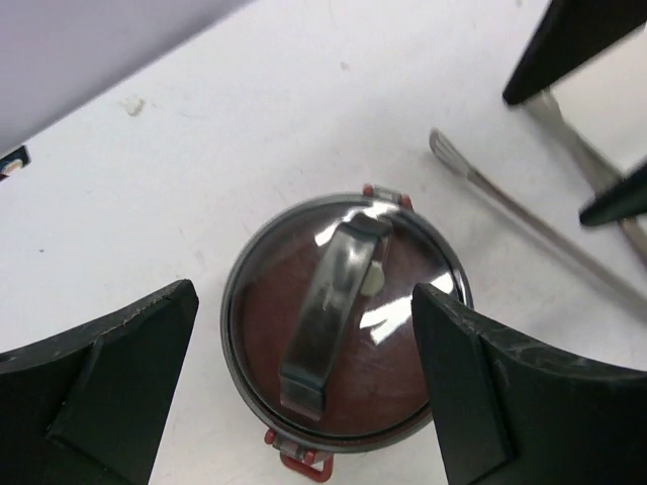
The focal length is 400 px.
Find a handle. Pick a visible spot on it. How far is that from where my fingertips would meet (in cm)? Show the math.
Where the fingertips would meet: at (301, 291), depth ≈ 14.9 cm
Handle: at (345, 265), depth ≈ 19.6 cm
Forward = object depth - fingertip depth = 19.6 - 14.9 = 4.7 cm
Right of the fingertips ≈ 2.0 cm
Down from the fingertips ≈ -0.7 cm
Distance = sqrt(forward^2 + right^2 + down^2) = sqrt(4.7^2 + 2.0^2 + (-0.7)^2) = 5.2 cm
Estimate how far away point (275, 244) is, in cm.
24.2
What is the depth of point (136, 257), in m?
0.430
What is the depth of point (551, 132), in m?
0.386
